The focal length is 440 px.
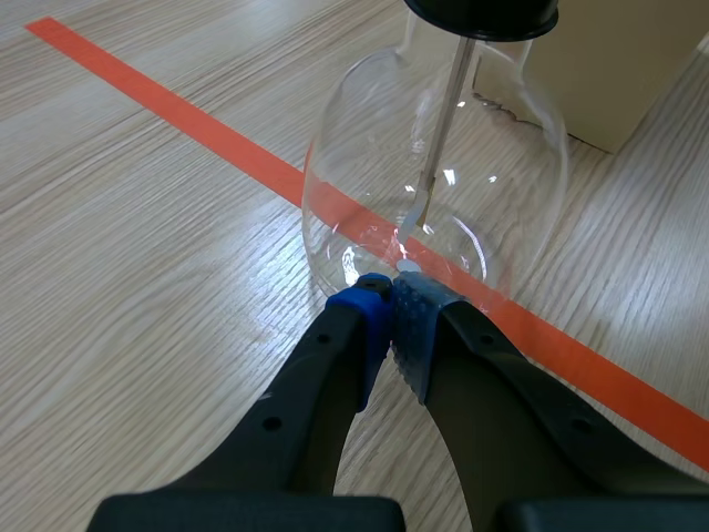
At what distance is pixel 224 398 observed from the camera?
16.6 cm

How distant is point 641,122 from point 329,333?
0.937ft

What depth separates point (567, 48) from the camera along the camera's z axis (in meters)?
0.23

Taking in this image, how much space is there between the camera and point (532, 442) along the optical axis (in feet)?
0.23

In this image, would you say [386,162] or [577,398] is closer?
[577,398]

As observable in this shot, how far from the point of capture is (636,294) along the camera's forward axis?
203 millimetres

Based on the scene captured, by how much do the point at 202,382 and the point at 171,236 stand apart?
76mm

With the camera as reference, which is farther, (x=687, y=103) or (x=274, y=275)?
(x=687, y=103)

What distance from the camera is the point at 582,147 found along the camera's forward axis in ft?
0.85

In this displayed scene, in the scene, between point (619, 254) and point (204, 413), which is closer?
point (204, 413)

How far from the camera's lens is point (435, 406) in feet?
0.36

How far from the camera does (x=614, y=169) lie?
0.25 m

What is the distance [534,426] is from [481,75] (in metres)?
0.09

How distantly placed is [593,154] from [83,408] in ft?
0.94

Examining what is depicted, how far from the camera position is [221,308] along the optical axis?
0.19 metres

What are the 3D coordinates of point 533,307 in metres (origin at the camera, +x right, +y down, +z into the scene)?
(0.079, 0.015, 0.196)

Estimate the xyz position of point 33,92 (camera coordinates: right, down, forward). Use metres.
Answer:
(-0.194, -0.110, 0.258)

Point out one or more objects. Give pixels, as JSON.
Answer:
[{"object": "glass", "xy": [438, 188]}]
